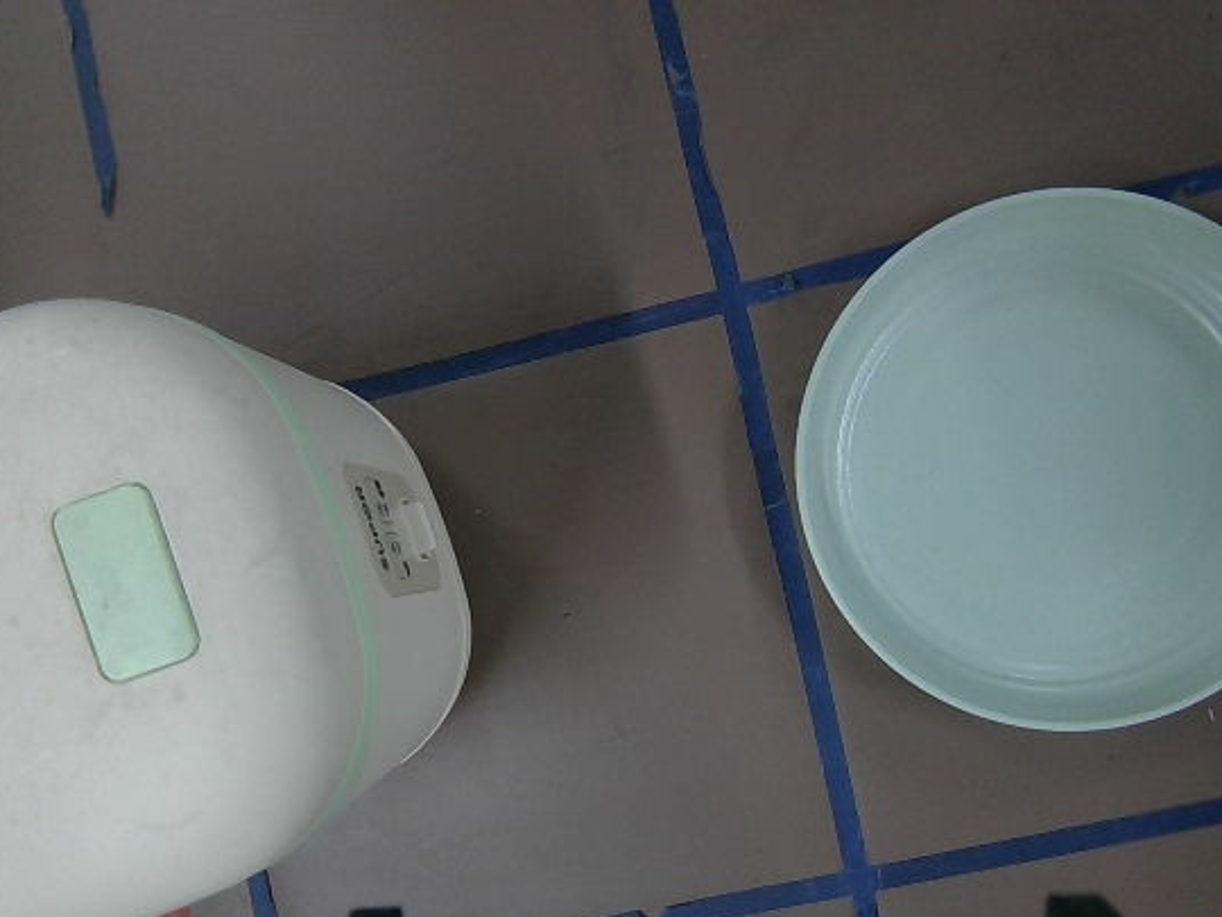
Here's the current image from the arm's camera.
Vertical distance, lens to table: 426mm
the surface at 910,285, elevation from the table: 18mm
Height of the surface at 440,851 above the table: 0mm
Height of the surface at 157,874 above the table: 179mm
